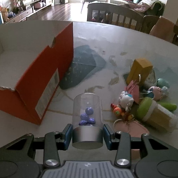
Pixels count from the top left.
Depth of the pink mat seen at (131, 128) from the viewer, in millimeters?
That's 187 millimeters.

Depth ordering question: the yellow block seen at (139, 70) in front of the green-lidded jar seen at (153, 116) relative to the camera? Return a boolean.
False

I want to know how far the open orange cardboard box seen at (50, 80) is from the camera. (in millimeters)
Estimated at 213 millimeters.

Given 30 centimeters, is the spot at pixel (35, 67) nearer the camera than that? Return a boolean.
True

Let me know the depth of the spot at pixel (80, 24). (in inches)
About 19.6 inches from the camera.

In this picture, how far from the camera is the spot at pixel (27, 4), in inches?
The camera is 87.6 inches from the spot at pixel (27, 4).

